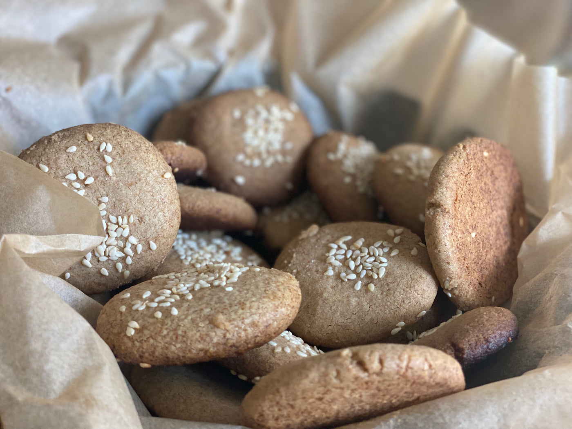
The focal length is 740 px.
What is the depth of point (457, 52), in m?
0.286
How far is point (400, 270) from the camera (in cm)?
22.2
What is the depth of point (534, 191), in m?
0.258
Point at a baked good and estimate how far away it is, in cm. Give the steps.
Pixel: (199, 314)
Edges: (98, 331), (299, 296)
Size in the image = sqrt((299 - 98)**2 + (331 - 296)**2) = 204 px
Actual size ~ 5.3 cm
Distance from the camera = focal length * actual size / size in the image = 740 * 5.3 / 204 = 19.2 cm
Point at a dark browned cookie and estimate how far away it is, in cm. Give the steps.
Pixel: (115, 198)
Edges: (84, 124), (144, 273)
Size in the image = sqrt((144 - 84)**2 + (273 - 124)**2) = 161 px
Actual size ~ 4.8 cm
Distance from the camera = focal length * actual size / size in the image = 740 * 4.8 / 161 = 22.1 cm
